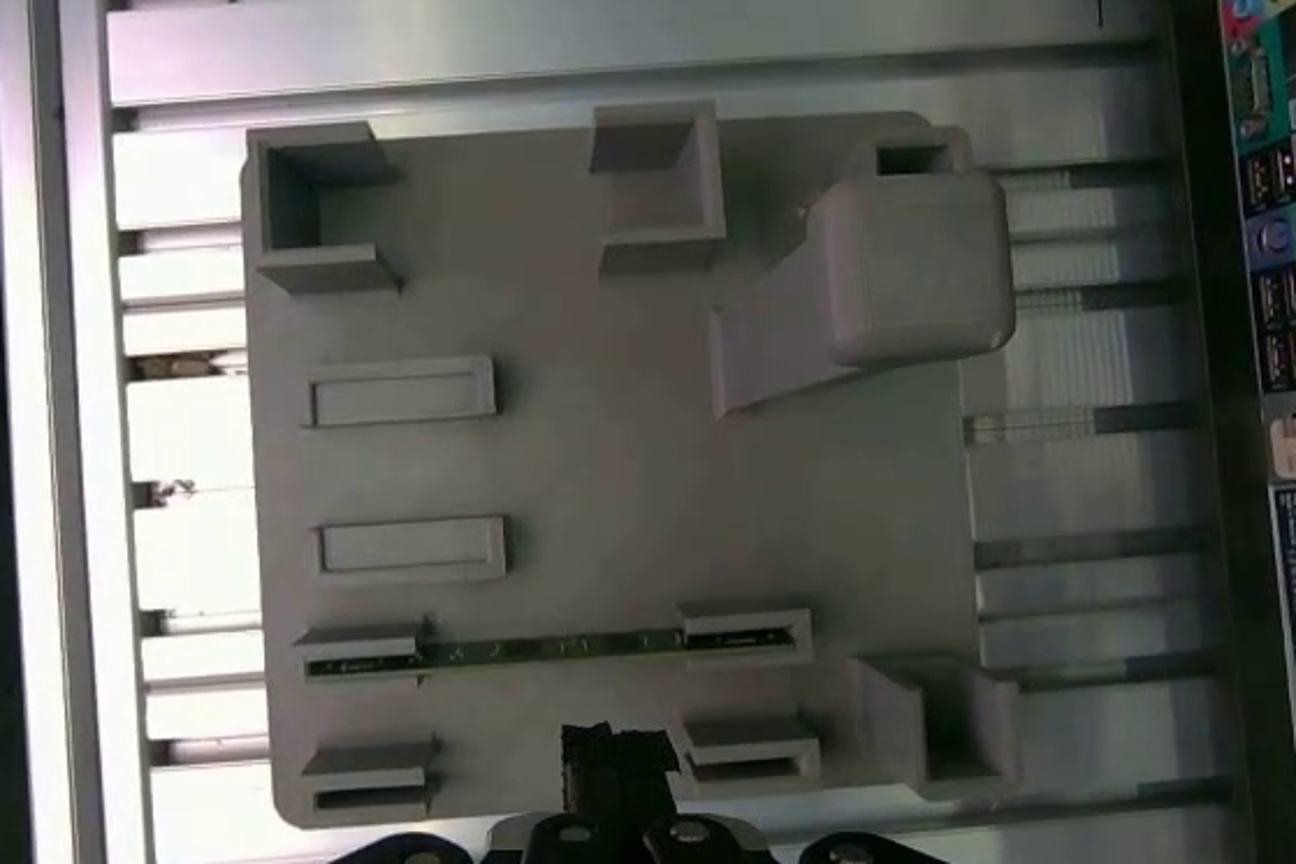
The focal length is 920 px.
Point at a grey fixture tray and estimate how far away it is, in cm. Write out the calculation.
Location: (522, 538)
Edges: (255, 479), (961, 441)
Size in the image = sqrt((961 - 255)^2 + (479 - 441)^2) = 707 px
True size ≈ 21.7 cm
Distance = focal length * true size / size in the image = 920 * 21.7 / 707 = 28.2 cm
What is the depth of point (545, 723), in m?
0.276
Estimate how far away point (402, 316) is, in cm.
28.0
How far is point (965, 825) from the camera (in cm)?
28.5
